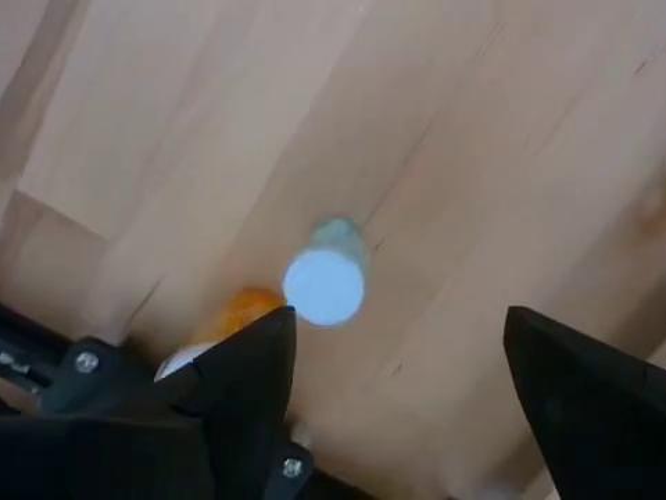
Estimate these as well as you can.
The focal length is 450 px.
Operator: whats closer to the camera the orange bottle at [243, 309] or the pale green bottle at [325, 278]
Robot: pale green bottle
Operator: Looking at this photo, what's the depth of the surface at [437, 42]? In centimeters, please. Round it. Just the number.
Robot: 18
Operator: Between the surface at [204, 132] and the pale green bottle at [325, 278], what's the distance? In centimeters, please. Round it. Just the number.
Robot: 9
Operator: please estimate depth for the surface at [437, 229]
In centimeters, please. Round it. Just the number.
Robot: 20
